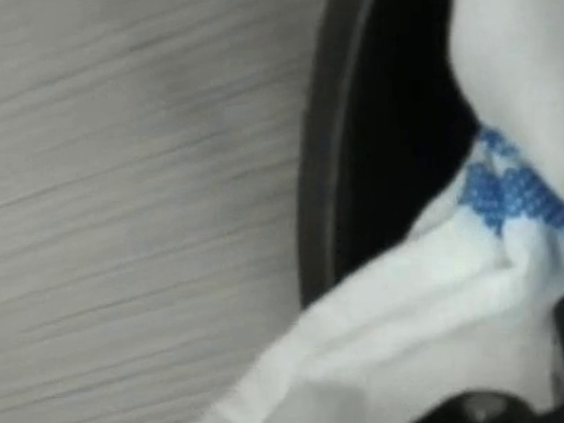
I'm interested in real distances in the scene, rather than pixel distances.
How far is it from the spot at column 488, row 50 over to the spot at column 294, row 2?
68 mm
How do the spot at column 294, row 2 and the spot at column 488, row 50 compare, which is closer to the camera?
the spot at column 488, row 50
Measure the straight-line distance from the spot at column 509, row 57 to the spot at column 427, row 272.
42 mm
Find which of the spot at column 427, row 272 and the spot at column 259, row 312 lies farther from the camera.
the spot at column 259, row 312
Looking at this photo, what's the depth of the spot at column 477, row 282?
169 mm
